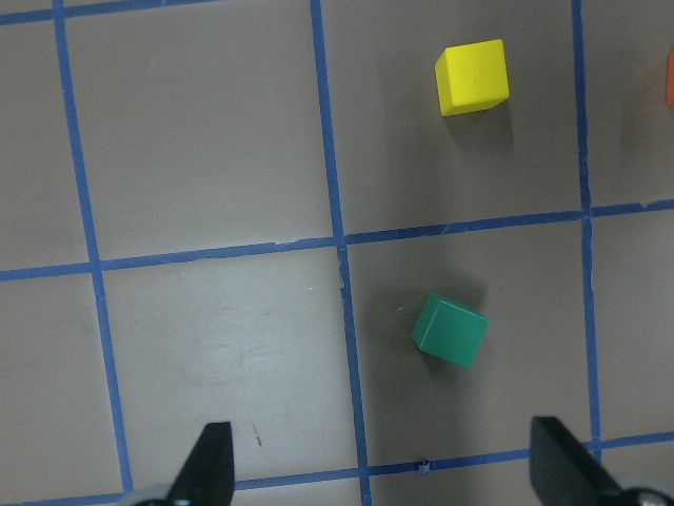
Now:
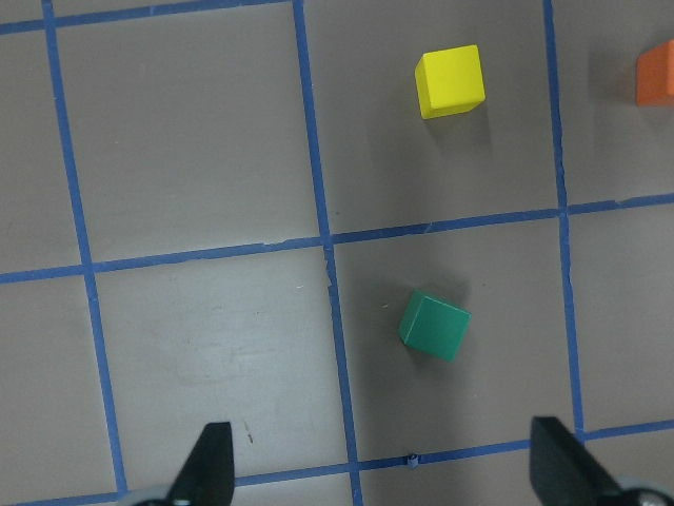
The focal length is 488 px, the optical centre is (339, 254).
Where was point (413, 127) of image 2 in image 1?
[432, 124]
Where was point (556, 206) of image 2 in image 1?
[579, 208]
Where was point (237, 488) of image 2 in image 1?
[244, 491]
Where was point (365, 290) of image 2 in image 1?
[379, 292]
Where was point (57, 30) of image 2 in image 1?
[66, 20]
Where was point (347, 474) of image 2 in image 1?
[356, 479]
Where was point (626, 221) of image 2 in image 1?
[651, 226]
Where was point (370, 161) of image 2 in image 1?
[386, 160]
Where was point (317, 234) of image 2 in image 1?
[330, 234]
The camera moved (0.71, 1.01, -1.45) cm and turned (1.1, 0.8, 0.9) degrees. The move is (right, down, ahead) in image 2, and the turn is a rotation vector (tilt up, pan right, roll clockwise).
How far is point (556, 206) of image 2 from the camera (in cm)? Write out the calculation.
In image 1: (579, 208)
Lens distortion: small
Corrected for the turn = (579, 208) rotated by (-1.1, -0.8, -0.9) degrees = (570, 214)
Parallax in x = 570 - 556 = 14 px
Pixels from centre = 570 - 339 = 231 px
Depth = (focal length * move right - pixels from centre * move ahead) / parallax = (488 * 0.71 - 231 * (-1.45)) / 14 = (346.48 - (-334.95)) / 14 = 681.43 / 14 = 48.7 cm
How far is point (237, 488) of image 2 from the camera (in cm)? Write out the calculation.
In image 1: (244, 491)
Lens distortion: small
Corrected for the turn = (244, 491) rotated by (-1.1, -0.8, -0.9) degrees = (240, 505)
Parallax in y = 505 - 488 = 17 px
Pixels from centre = 505 - 254 = 251 px
Depth = (focal length * move down - pixels from centre * move ahead) / parallax = (488 * 1.01 - 251 * (-1.45)) / 17 = (492.88 - (-363.95)) / 17 = 856.83 / 17 = 50.4 cm
